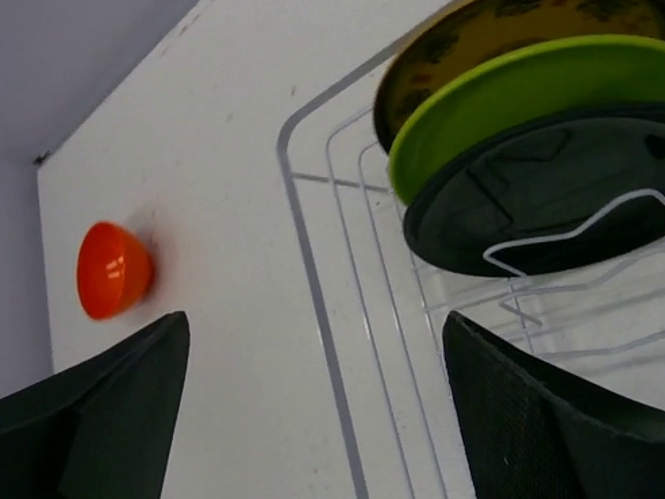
Panning which way, left or right, would be sensible if you want the lime green plate seen at (545, 79) centred in the shot? Right.
Which way should a virtual pan shift the view, left or right, so that the black plate seen at (530, 181) drifts toward the edge? Left.
